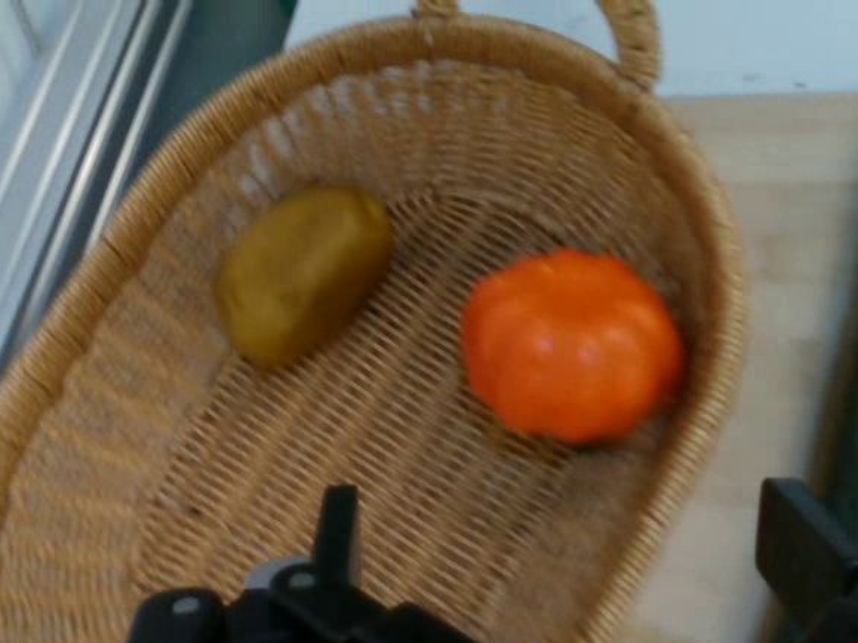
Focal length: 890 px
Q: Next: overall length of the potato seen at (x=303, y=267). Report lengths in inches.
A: I'd put the potato seen at (x=303, y=267) at 3.4 inches.
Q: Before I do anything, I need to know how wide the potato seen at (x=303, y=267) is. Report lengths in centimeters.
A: The potato seen at (x=303, y=267): about 6.1 centimeters.
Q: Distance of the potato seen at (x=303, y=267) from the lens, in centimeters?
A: About 37.7 centimeters from the camera.
